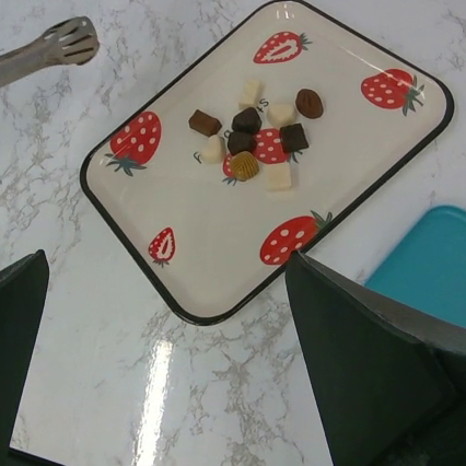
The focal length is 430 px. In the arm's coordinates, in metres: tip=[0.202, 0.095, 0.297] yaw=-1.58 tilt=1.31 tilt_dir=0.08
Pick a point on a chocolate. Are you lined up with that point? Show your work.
Chocolate: at (205, 124)
Going straight down, the gripper lands at: (266, 348)
Error right in the image ≈ -0.042 m
Error up in the image ≈ 0.248 m
Image right, in the arm's axes = (cos(yaw), sin(yaw)) = (cos(-1.58), sin(-1.58)) = (-0.009, -1.000)
Image up, in the arm's axes = (-sin(yaw), cos(yaw)) = (1.000, -0.009)
Move = error right · image right + error up · image up = -0.042 · (-0.009, -1.000) + 0.248 · (1.000, -0.009) = (0.248, 0.040) m
Target = tip + move = (0.202, 0.095) + (0.248, 0.040) = (0.450, 0.135) m
Length of the move = √(0.248² + 0.040²) = 0.251 m
Lined up (within 0.02 m)? 0.251 ≥ 0.02, so no
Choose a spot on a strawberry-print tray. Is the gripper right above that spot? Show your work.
Strawberry-print tray: at (211, 236)
Going straight down, the gripper lands at: (266, 348)
Error right in the image ≈ -0.045 m
Error up in the image ≈ 0.115 m
Image right, in the arm's axes = (cos(yaw), sin(yaw)) = (cos(-1.58), sin(-1.58)) = (-0.009, -1.000)
Image up, in the arm's axes = (-sin(yaw), cos(yaw)) = (1.000, -0.009)
Move = error right · image right + error up · image up = -0.045 · (-0.009, -1.000) + 0.115 · (1.000, -0.009) = (0.115, 0.044) m
Target = tip + move = (0.202, 0.095) + (0.115, 0.044) = (0.317, 0.139) m
Length of the move = √(0.115² + 0.044²) = 0.123 m
Lined up (within 0.02 m)? 0.123 ≥ 0.02, so no
